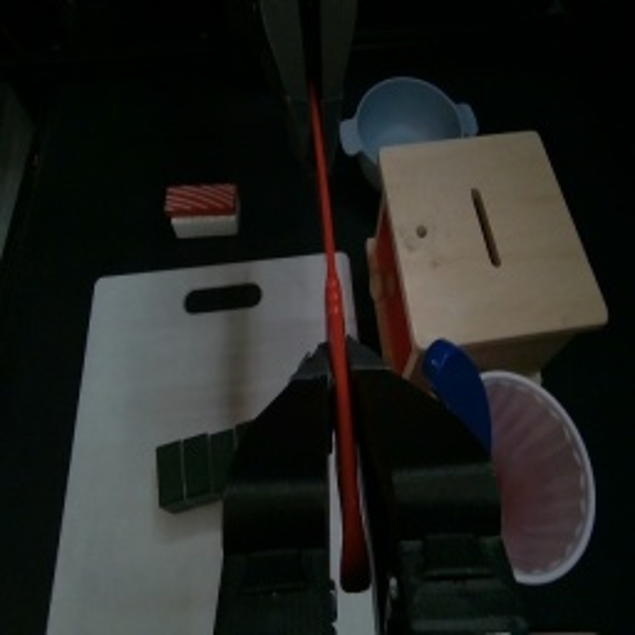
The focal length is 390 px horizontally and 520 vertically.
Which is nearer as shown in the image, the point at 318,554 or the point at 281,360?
the point at 318,554

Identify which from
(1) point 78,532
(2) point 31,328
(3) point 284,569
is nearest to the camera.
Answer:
(3) point 284,569

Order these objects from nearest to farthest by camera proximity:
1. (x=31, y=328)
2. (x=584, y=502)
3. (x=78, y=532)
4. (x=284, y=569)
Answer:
(x=284, y=569) < (x=584, y=502) < (x=78, y=532) < (x=31, y=328)

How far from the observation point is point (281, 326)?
1.272ft

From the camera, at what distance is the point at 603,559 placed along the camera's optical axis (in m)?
0.326

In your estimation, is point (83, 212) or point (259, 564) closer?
point (259, 564)

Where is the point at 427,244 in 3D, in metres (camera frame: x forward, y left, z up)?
(0.276, -0.077, 0.039)

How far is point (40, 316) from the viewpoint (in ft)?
1.298

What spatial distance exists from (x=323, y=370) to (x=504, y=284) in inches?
7.90

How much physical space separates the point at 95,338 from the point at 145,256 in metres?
0.082

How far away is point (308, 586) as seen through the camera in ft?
0.222

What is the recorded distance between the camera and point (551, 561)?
0.225 metres

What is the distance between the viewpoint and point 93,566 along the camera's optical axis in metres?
0.313

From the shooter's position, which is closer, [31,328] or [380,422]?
[380,422]

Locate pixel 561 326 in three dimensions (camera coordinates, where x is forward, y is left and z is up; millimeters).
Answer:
(255, -161, -4)

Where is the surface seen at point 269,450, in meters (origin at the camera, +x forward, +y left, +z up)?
(0.080, 0.011, -0.020)

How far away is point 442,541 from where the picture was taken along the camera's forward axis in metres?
0.072

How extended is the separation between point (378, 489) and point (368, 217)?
378mm

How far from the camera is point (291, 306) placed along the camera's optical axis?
39.6cm

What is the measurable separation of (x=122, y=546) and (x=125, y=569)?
13 millimetres

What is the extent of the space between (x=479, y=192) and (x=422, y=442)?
25.3 centimetres

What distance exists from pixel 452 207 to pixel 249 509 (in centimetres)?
25.9

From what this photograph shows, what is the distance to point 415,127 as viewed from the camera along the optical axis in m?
0.479
